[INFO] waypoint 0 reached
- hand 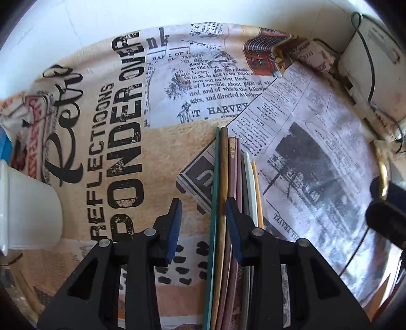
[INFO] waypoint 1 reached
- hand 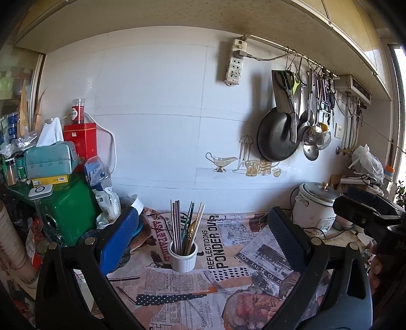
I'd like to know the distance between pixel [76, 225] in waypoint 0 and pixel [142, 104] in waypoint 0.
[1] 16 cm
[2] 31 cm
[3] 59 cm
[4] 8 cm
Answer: 1
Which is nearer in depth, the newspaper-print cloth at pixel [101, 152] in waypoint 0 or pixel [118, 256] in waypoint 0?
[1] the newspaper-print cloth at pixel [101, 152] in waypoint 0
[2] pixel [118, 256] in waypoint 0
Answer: 2
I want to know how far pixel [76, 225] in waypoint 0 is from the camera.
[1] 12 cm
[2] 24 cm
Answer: 1
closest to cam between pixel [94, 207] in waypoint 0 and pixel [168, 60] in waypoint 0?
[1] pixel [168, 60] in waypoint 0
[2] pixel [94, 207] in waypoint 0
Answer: 2
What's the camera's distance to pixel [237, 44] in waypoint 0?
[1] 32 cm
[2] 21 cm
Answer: 2
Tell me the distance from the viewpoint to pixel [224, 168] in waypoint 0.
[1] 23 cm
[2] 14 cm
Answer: 2
